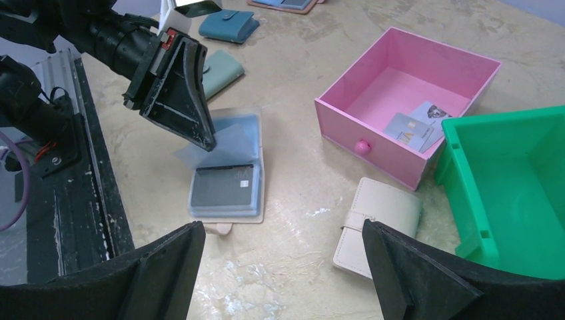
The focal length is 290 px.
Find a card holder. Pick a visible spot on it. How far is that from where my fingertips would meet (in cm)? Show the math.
Where the fingertips would meet: pixel (282, 234), depth ≈ 14.6 cm
Card holder: pixel (228, 26), depth ≈ 57.7 cm
Forward = object depth - fingertip depth = 57.7 - 14.6 = 43.1 cm
Right of the fingertips ≈ -11.5 cm
Down from the fingertips ≈ -31.1 cm
Total distance = √(forward² + right² + down²) = √(43.1² + (-11.5)² + (-31.1)²) = 54.4 cm
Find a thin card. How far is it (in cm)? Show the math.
Position in the image: (406, 130)
Edges: (391, 121), (426, 140)
Size in pixels = √((426 - 391)² + (140 - 121)²) = 40 px
Real size ≈ 5.3 cm
Distance = focal length · real size / size in pixels = 290 · 5.3 / 40 = 38.4 cm
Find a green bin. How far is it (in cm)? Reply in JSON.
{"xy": [501, 166], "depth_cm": 34.2}
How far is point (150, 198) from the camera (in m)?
0.43
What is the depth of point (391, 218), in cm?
31.1
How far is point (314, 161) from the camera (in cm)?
40.4
